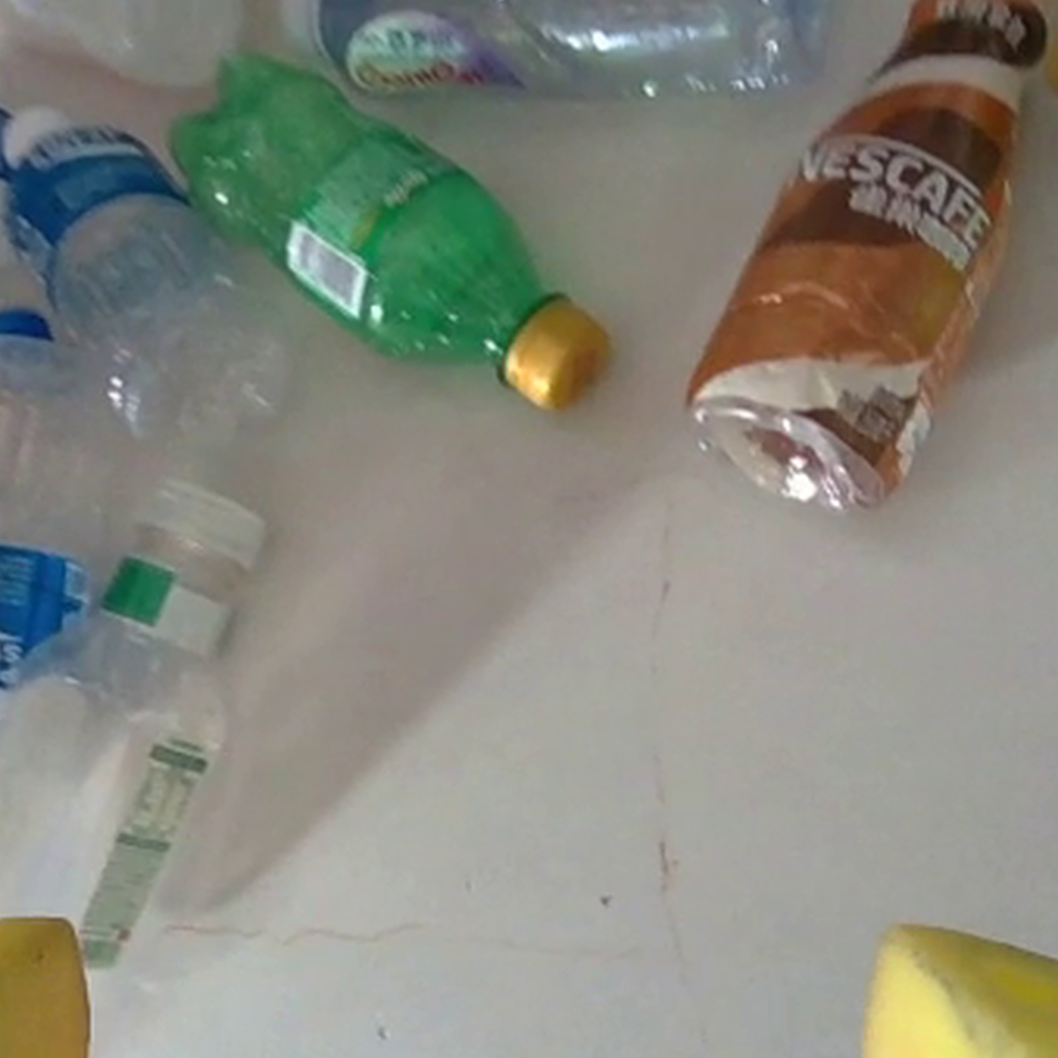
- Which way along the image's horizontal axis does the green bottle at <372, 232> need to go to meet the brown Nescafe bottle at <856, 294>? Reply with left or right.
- right
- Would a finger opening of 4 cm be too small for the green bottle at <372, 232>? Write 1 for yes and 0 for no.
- 1
